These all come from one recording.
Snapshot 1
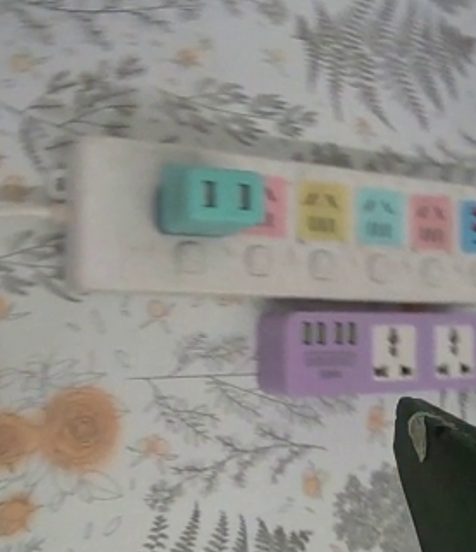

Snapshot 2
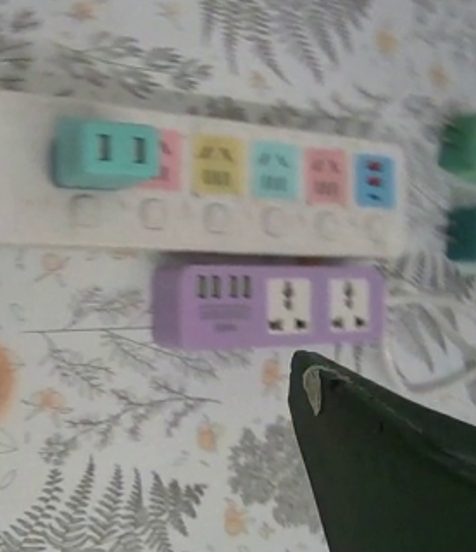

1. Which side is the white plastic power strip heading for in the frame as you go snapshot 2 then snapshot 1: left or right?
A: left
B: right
B
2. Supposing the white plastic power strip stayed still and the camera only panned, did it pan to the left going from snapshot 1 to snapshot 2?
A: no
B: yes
A
